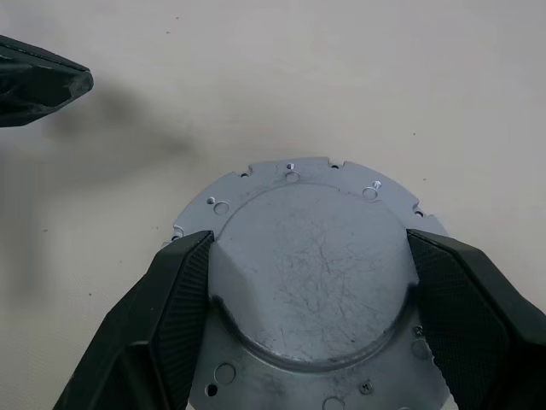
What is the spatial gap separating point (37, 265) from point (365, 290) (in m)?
0.128

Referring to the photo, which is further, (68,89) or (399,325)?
(68,89)

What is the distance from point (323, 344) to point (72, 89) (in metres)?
0.133

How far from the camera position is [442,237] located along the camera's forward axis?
0.088m

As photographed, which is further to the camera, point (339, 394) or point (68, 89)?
point (68, 89)

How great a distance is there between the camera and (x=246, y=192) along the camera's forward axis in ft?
0.362

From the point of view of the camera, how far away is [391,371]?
8.1cm

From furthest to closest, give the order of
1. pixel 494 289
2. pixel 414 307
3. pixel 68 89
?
1. pixel 68 89
2. pixel 414 307
3. pixel 494 289

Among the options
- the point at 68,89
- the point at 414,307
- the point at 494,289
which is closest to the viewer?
the point at 494,289

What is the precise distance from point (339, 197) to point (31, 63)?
12.0cm

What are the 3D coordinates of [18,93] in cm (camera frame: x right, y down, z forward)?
(-9.3, -4.1, 12.3)

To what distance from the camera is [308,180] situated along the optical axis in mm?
111

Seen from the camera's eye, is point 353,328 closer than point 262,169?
Yes

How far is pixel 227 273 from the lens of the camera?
9.2 centimetres

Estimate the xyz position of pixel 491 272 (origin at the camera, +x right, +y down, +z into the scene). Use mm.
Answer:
(46, 14, 69)

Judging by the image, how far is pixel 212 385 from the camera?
81 mm

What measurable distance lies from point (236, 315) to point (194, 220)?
0.111 ft

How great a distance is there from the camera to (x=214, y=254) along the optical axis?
0.095 m

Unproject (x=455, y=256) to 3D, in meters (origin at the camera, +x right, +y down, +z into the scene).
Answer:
(0.041, 0.011, 0.074)

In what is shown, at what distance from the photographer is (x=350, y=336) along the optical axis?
0.270 feet

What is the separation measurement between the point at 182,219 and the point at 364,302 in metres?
0.059

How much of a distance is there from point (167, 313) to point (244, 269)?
0.033 meters

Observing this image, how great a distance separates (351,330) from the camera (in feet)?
0.271
